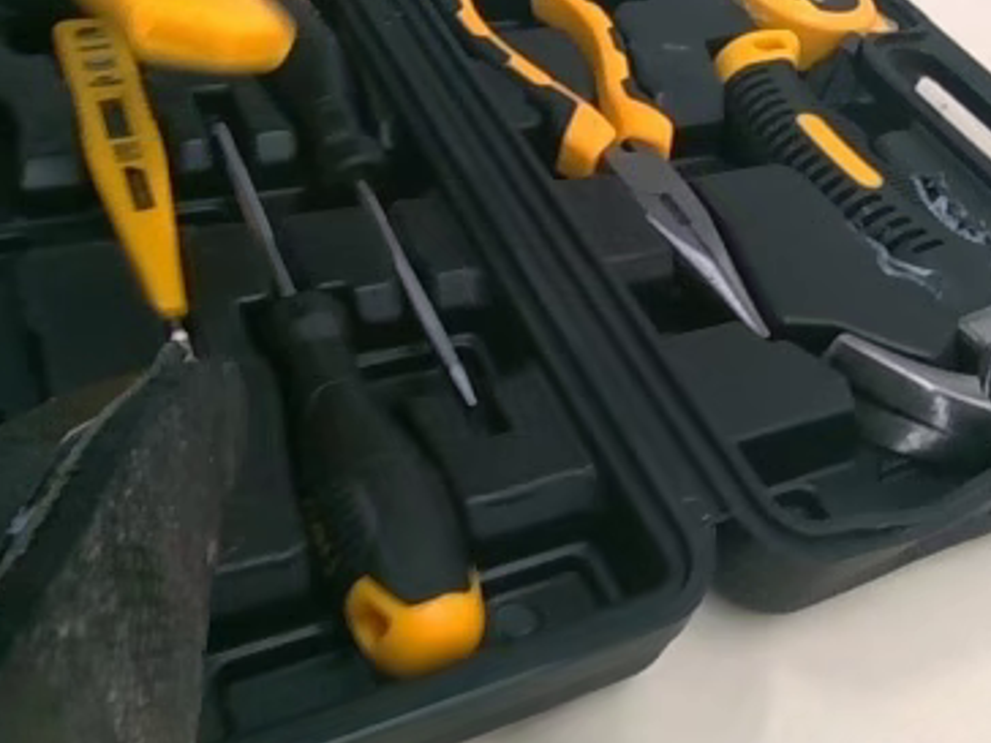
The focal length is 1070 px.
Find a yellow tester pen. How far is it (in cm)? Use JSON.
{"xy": [118, 129], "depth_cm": 24.6}
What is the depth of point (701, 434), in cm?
21.3
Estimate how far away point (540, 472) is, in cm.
20.4
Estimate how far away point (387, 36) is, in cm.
29.2
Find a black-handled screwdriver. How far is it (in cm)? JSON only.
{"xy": [377, 510], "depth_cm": 18.3}
